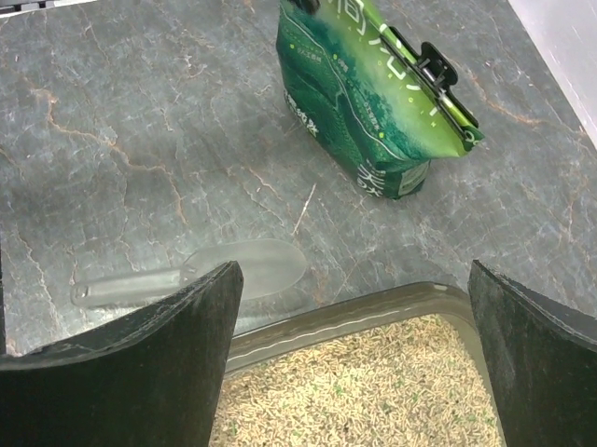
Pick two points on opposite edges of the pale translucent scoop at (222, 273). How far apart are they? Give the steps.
Physical span ≈ 23.8 cm
Opposite edges: (71, 299), (306, 260)
Apparent span = √((306 - 71)² + (299 - 260)²) = 238 px
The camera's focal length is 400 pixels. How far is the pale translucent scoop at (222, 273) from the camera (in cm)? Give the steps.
Depth = focal length · physical span / apparent span = 400 · 23.8 / 238 = 40.0 cm
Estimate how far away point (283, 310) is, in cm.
41.8
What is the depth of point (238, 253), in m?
0.434
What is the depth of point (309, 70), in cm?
40.0
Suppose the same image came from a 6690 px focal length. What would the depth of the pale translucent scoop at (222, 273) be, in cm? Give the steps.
Depth = focal length · physical span / apparent span = 6690 · 23.8 / 238 = 669.0 cm
